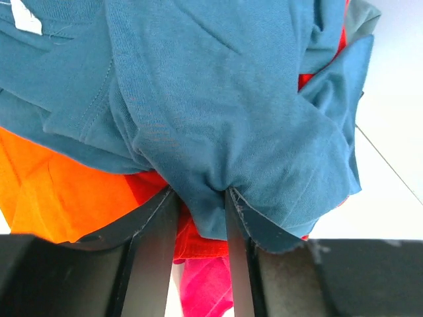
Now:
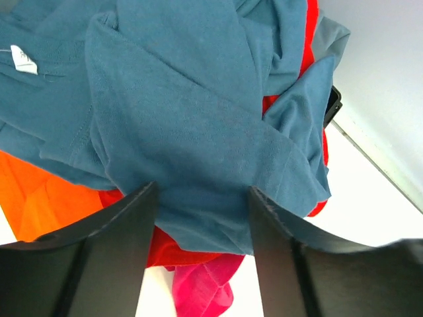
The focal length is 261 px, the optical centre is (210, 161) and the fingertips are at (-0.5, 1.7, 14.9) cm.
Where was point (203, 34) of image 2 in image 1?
out of view
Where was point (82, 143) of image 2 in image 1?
[97, 114]
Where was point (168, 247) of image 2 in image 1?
[190, 236]
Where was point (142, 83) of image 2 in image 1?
[171, 45]
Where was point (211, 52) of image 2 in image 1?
[250, 15]
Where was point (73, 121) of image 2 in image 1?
[86, 89]
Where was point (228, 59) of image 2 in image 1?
[268, 24]
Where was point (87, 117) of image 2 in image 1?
[103, 84]
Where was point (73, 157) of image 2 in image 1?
[85, 131]
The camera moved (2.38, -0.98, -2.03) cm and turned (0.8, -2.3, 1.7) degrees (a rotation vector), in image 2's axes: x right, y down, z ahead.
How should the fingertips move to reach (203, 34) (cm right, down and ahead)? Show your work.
Match in image 1: out of view, so can't triangulate
Depth by eye ≈ 15.5 cm
Right of the camera = (x - centre x) * depth / focal length = (203 - 210) * 15.5 / 261 = -0.4 cm
Down from the camera = (y - centre y) * depth / focal length = (34 - 161) * 15.5 / 261 = -7.5 cm
Offset = (right, down, depth) - fingertips = (-0.4, -7.5, 15.5) - (-0.5, 1.7, 14.9) = (0.1, -9.2, 0.6) cm
If I closed now, would that point be between the fingertips? no
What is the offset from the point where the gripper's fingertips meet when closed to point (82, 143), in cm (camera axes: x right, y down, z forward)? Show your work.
Match in image 1: (97, 114)
Lens distortion: small
Corrected for the turn = (97, 114) rotated by (-0.8, 2.3, -1.7) degrees = (108, 122)
Disparity in x = 108 - 82 = 26 px
Pixels from centre = 108 - 210 = -102 px
Depth = (focal length * move right - pixels from centre * move ahead) / disparity = (261 * 2.38 - (-102) * (-2.03)) / 26 = (621.18 - 207.06) / 26 = 414.12 / 26 = 15.9 cm
Right of the camera = (x - centre x) * depth / focal length = (82 - 210) * 15.9 / 261 = -7.8 cm
Down from the camera = (y - centre y) * depth / focal length = (143 - 161) * 15.9 / 261 = -1.1 cm
Offset = (right, down, depth) - fingertips = (-7.8, -1.1, 15.9) - (-0.5, 1.7, 14.9) = (-7.3, -2.8, 1.0) cm
If I closed now, would that point be between the fingertips? no
